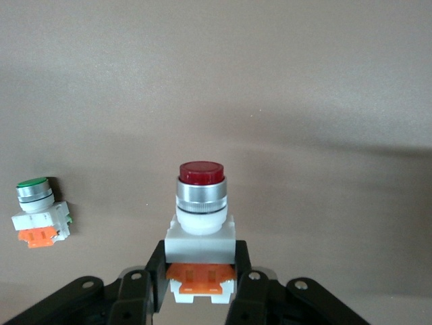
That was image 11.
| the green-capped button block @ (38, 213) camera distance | 241 millimeters |
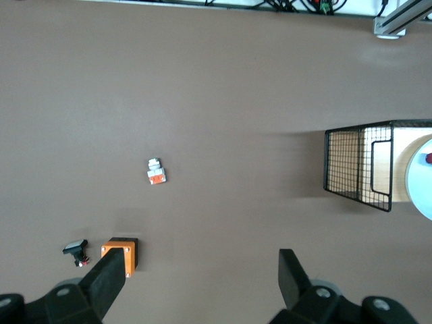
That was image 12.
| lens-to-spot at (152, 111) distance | 666 millimeters |
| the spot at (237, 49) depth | 659 millimeters |
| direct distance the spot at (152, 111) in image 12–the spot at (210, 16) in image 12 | 278 millimeters |
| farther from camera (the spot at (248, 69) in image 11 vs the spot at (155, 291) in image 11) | the spot at (248, 69) in image 11 |
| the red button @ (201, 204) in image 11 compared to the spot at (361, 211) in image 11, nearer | the red button @ (201, 204) in image 11 |
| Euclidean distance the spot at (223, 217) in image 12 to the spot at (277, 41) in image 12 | 473 millimeters |
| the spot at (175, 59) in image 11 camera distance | 236 millimeters |
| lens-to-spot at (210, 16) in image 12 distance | 652 millimeters |
